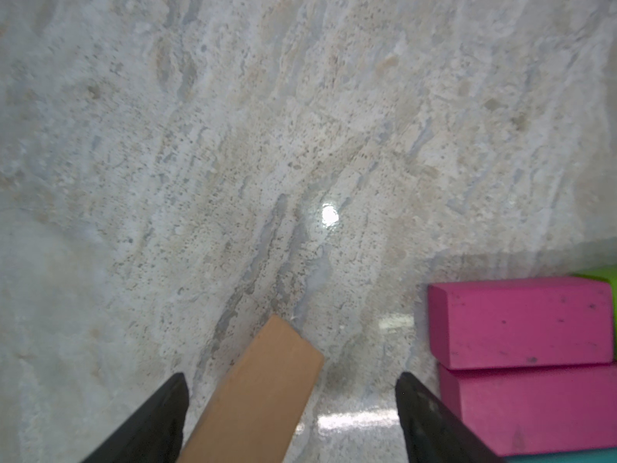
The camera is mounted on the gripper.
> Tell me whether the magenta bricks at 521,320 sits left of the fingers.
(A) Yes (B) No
(B) No
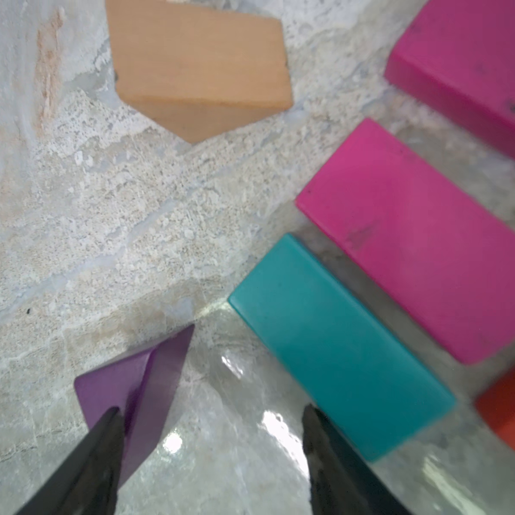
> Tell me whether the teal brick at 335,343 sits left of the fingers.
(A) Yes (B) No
(B) No
